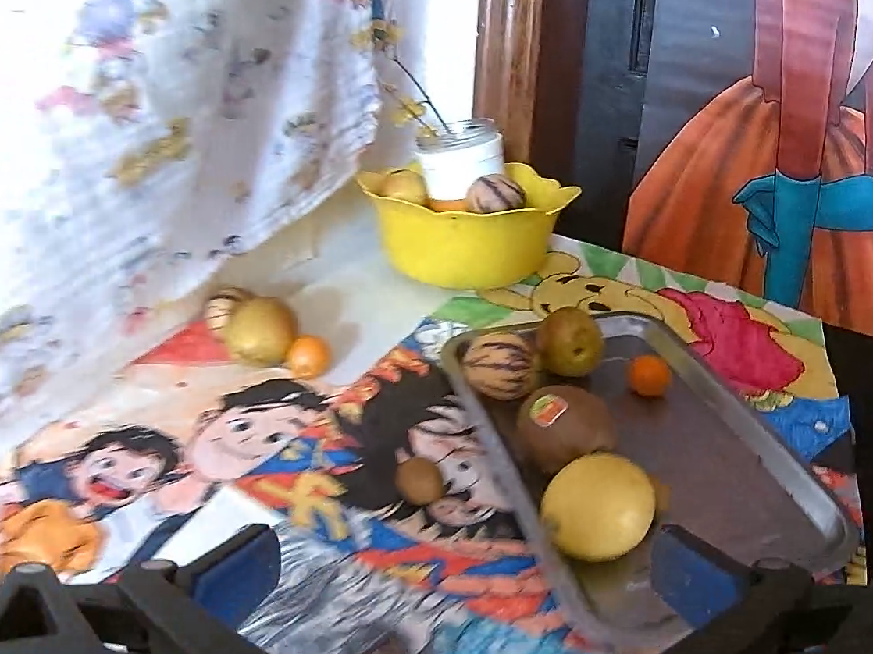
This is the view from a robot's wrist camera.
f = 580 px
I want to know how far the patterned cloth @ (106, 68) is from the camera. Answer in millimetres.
Approximately 240 mm.
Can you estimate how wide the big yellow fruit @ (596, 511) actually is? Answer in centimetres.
About 5.8 cm, judging by the image.
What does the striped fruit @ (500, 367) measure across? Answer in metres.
It's about 0.052 m across.
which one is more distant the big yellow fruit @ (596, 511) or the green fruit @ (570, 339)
The green fruit, by depth.
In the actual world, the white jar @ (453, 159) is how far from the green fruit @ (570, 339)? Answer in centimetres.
Just about 20.8 cm.
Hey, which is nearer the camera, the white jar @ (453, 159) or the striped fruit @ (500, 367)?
That would be the striped fruit.
